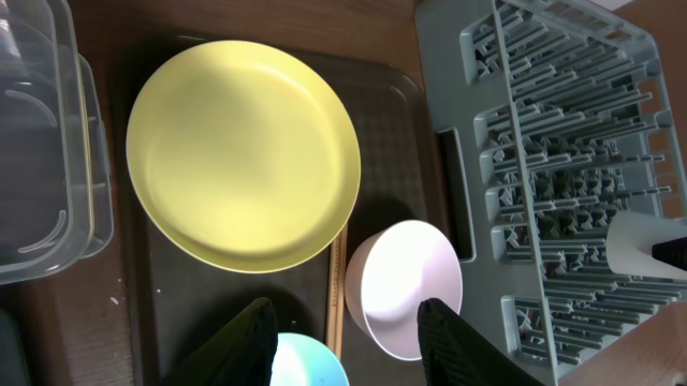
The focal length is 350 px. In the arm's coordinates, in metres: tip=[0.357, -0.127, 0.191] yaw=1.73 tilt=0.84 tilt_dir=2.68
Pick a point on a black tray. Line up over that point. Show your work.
Black tray: pixel (187, 295)
Where the gripper would land: (200, 281)
Gap right in the image ~ -0.008 m
Gap up in the image ~ -0.010 m
Image right, in the arm's axes = (cos(yaw), sin(yaw)) = (cos(1.73), sin(1.73)) = (-0.159, 0.987)
Image up, in the arm's axes = (-sin(yaw), cos(yaw)) = (-0.987, -0.159)
Move = gap right * image right + gap up * image up = -0.008 * (-0.159, 0.987) + (-0.010) * (-0.987, -0.159) = (0.011, -0.006) m
New position = tip + move = (0.357, -0.127) + (0.011, -0.006) = (0.368, -0.133) m
Distance to move = sqrt(0.011**2 + (-0.006)**2) = 0.013 m
Already lined up (within 0.02 m)? 0.013 < 0.02, so yes
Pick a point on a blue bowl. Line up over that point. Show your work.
Blue bowl: pixel (306, 365)
Where the gripper would land: (200, 281)
Gap right in the image ~ 0.082 m
Gap up in the image ~ -0.065 m
Image right, in the arm's axes = (cos(yaw), sin(yaw)) = (cos(1.73), sin(1.73)) = (-0.159, 0.987)
Image up, in the arm's axes = (-sin(yaw), cos(yaw)) = (-0.987, -0.159)
Move = gap right * image right + gap up * image up = 0.082 * (-0.159, 0.987) + (-0.065) * (-0.987, -0.159) = (0.051, 0.091) m
New position = tip + move = (0.357, -0.127) + (0.051, 0.091) = (0.408, -0.036) m
Distance to move = sqrt(0.051**2 + 0.091**2) = 0.104 m
Already lined up (within 0.02 m)? 0.104 >= 0.02, so no
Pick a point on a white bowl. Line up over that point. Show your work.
White bowl: pixel (404, 266)
Where the gripper would land: (200, 281)
Gap right in the image ~ 0.191 m
Gap up in the image ~ 0.012 m
Image right, in the arm's axes = (cos(yaw), sin(yaw)) = (cos(1.73), sin(1.73)) = (-0.159, 0.987)
Image up, in the arm's axes = (-sin(yaw), cos(yaw)) = (-0.987, -0.159)
Move = gap right * image right + gap up * image up = 0.191 * (-0.159, 0.987) + 0.012 * (-0.987, -0.159) = (-0.042, 0.187) m
New position = tip + move = (0.357, -0.127) + (-0.042, 0.187) = (0.315, 0.060) m
Distance to move = sqrt((-0.042)**2 + 0.187**2) = 0.192 m
Already lined up (within 0.02 m)? 0.192 >= 0.02, so no
